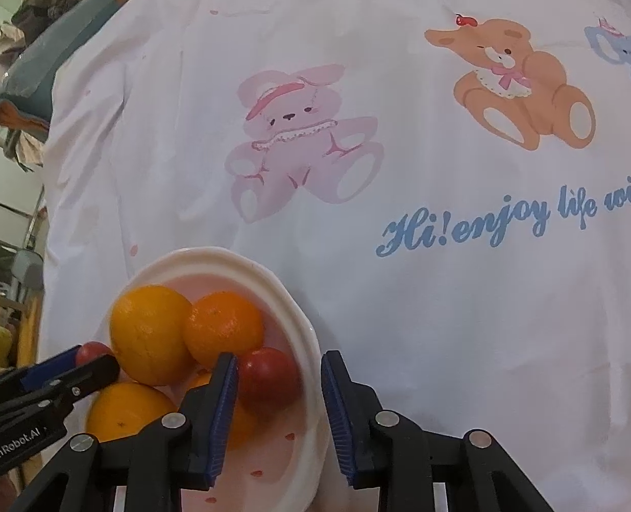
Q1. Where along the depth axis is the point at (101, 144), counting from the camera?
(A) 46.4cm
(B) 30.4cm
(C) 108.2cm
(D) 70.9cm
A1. B

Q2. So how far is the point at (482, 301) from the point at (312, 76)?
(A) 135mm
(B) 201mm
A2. B

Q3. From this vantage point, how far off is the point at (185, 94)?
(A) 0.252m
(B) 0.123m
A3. A

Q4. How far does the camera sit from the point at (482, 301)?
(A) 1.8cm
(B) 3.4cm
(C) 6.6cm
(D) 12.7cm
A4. D

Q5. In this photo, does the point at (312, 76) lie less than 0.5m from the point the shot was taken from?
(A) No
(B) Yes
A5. B

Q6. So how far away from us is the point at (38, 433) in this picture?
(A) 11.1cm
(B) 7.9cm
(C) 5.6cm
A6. B

